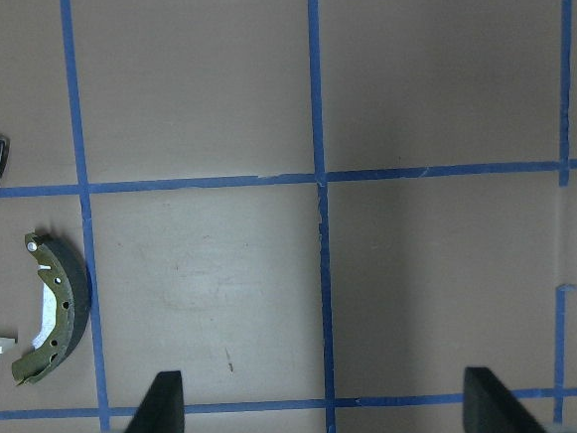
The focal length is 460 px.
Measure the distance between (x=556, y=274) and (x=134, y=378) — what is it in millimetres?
452

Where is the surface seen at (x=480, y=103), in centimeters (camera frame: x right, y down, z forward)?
(18.9, -11.1, 45.4)

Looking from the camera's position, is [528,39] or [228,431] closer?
[528,39]

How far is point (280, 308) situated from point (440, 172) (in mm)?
213

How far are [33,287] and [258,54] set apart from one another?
1.092ft

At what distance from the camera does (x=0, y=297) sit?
47.8 centimetres

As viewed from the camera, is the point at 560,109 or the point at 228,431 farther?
the point at 228,431

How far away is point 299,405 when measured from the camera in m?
0.491

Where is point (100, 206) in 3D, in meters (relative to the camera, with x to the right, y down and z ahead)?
(-0.191, -0.011, 0.467)

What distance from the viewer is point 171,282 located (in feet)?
1.562

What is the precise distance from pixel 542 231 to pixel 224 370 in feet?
1.172

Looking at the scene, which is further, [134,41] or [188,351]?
[188,351]

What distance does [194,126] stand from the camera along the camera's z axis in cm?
45.8

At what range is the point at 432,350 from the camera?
0.483 m

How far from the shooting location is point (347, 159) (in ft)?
1.512

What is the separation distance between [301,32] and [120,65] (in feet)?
0.592

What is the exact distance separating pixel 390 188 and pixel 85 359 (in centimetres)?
36.5

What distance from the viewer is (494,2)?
1.453ft

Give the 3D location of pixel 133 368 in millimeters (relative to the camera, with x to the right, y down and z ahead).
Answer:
(-164, 161, 487)

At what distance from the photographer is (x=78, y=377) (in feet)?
1.603

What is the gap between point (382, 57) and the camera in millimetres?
449
